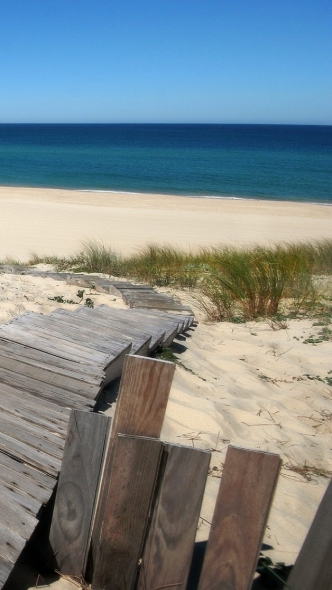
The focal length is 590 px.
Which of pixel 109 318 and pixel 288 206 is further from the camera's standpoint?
pixel 288 206

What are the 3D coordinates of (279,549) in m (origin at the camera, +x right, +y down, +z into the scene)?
(0.47, 1.05, 2.44)

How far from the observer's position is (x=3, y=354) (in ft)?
10.9

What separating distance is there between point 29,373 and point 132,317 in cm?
168

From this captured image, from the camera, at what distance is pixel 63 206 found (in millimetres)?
19203

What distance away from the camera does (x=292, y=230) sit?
52.1 feet

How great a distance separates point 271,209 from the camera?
22.2m

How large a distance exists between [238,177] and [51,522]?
117 ft

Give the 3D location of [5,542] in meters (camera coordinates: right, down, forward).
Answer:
(-0.54, 0.83, 1.96)

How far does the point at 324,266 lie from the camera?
324 inches

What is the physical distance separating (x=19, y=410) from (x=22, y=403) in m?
0.07

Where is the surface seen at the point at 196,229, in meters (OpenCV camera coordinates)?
(0.80, -1.73, 15.52)

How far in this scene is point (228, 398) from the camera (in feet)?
13.0

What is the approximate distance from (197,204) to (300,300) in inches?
672

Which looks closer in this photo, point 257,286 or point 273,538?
point 273,538

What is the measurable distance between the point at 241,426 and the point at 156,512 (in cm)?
171

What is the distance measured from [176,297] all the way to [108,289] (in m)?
0.83

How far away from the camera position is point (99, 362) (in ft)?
11.2

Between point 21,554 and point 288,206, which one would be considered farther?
point 288,206

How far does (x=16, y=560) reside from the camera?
192cm

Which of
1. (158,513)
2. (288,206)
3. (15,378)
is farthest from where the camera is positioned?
(288,206)

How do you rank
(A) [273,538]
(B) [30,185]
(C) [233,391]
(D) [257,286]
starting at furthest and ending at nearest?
(B) [30,185] → (D) [257,286] → (C) [233,391] → (A) [273,538]

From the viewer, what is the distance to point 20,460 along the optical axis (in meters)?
2.33
